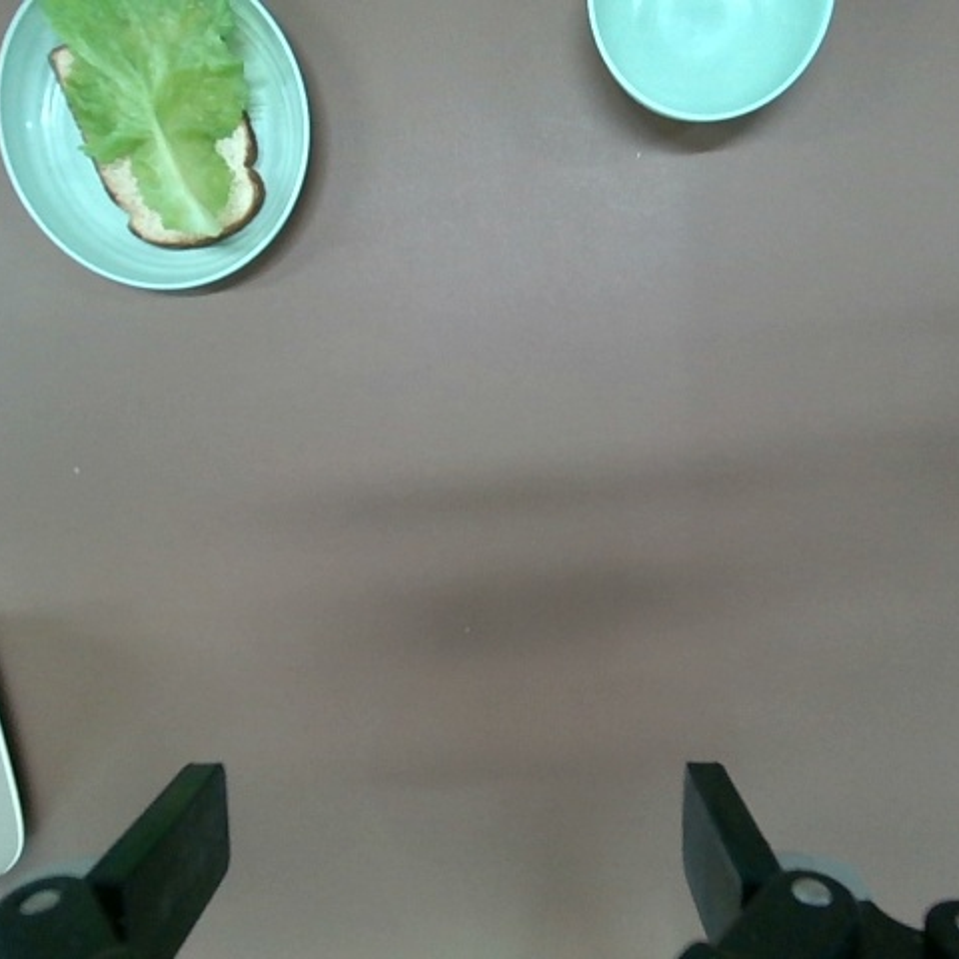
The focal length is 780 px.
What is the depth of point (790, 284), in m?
0.502
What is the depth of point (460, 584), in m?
0.558
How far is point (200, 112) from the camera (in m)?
0.480
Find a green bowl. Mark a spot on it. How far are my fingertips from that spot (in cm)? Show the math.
Where the fingertips would meet: at (457, 781), depth ≈ 16.4 cm
Green bowl: at (710, 48), depth ≈ 46.6 cm
Ahead = object depth − fingertip depth = 46.6 − 16.4 = 30.2 cm
Right of the fingertips ≈ 13.4 cm
Down from the fingertips ≈ -32.9 cm
Distance = √(ahead² + right² + down²) = √(30.2² + 13.4² + (-32.9)²) = 46.6 cm
